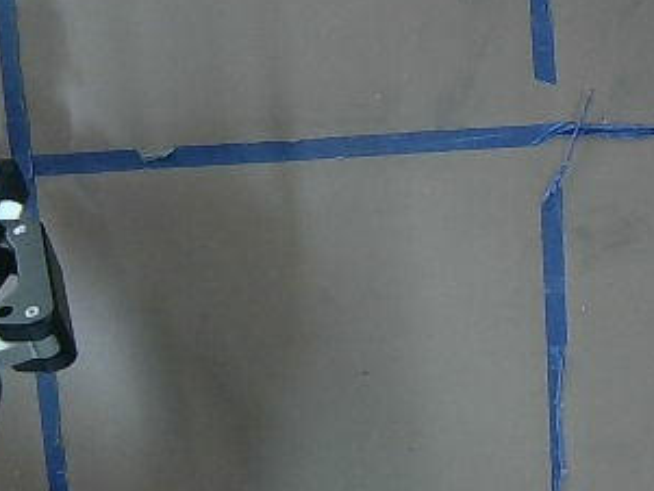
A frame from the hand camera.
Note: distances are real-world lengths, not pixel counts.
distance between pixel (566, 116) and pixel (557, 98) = 9 mm
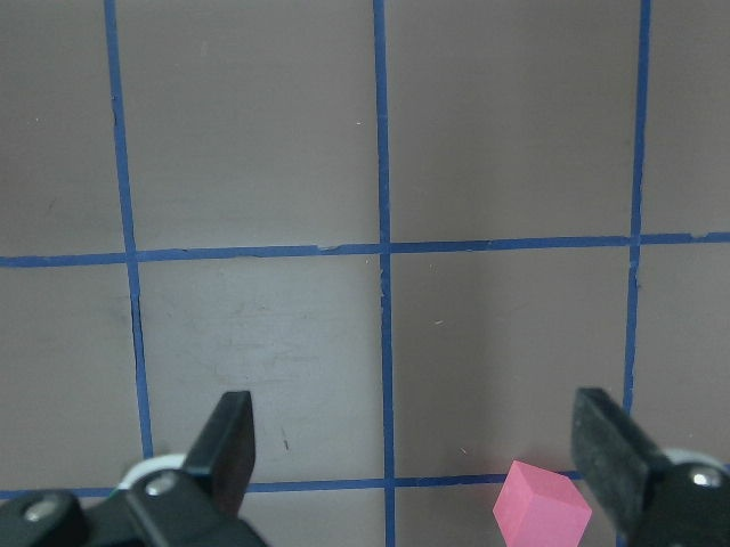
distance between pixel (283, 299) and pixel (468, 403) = 207 mm
